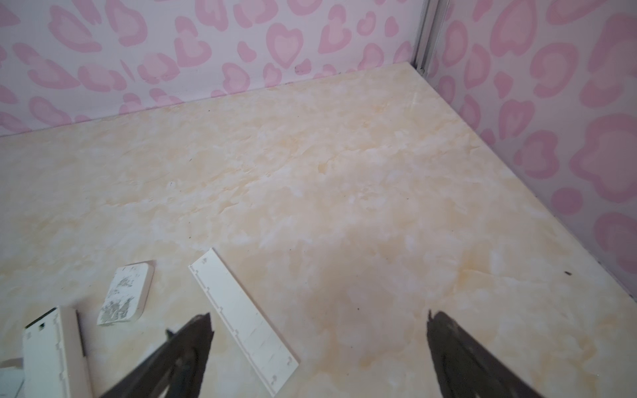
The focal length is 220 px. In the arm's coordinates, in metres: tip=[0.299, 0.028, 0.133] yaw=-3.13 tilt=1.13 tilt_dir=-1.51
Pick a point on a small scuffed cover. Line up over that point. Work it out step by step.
Small scuffed cover: at (122, 308)
Going straight down, the gripper lands at: (328, 356)
Offset right in the image ≈ -0.202 m
Offset up in the image ≈ 0.039 m
Image right, in the arm's axes = (cos(yaw), sin(yaw)) = (cos(-3.13), sin(-3.13)) = (-1.000, -0.012)
Image up, in the arm's axes = (-sin(yaw), cos(yaw)) = (0.012, -1.000)
Move = offset right × image right + offset up × image up = -0.202 × (-1.000, -0.012) + 0.039 × (0.012, -1.000) = (0.202, -0.037) m
Goal = tip + move = (0.299, 0.028) + (0.202, -0.037) = (0.501, -0.009) m
Distance to move = √(0.202² + (-0.037)²) = 0.205 m
Lined up to begin with (within 0.02 m)? 0.205 ≥ 0.02, so no
